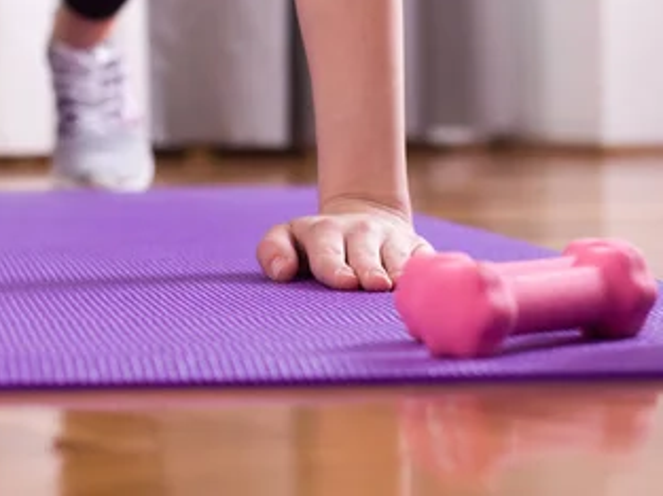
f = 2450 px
The pink dumbbell seen at (x=524, y=297) lies at roughly 1.37 m from the camera.
